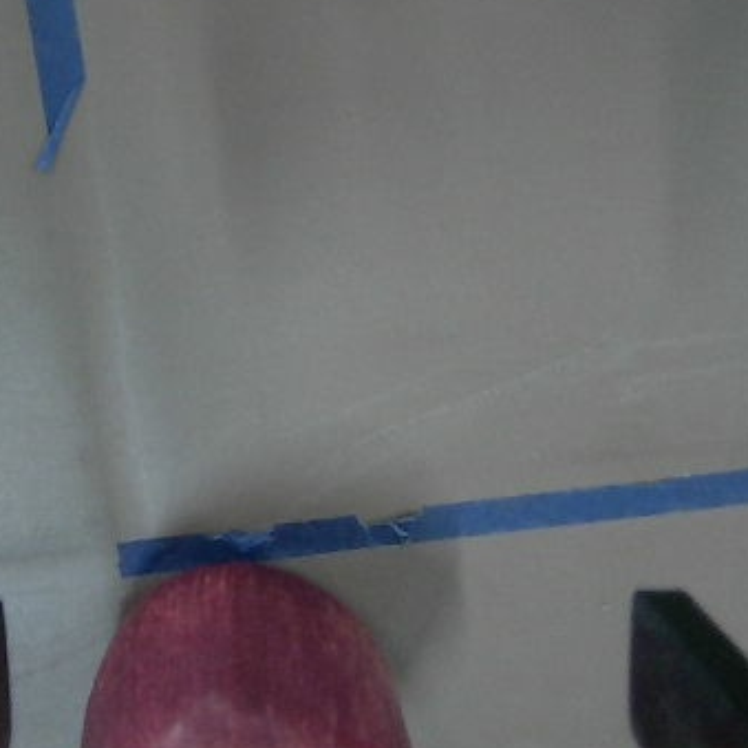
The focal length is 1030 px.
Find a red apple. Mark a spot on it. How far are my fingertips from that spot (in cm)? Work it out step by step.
Where the fingertips would meet: at (311, 619), depth ≈ 16.0 cm
Red apple: at (239, 674), depth ≈ 21.0 cm
Forward = object depth − fingertip depth = 21.0 − 16.0 = 5.0 cm
Right of the fingertips ≈ -1.1 cm
Down from the fingertips ≈ 2.9 cm
Distance = √(forward² + right² + down²) = √(5.0² + (-1.1)² + 2.9²) = 5.9 cm
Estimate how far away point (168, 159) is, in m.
0.223
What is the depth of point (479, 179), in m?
0.226
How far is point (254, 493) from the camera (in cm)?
24.8
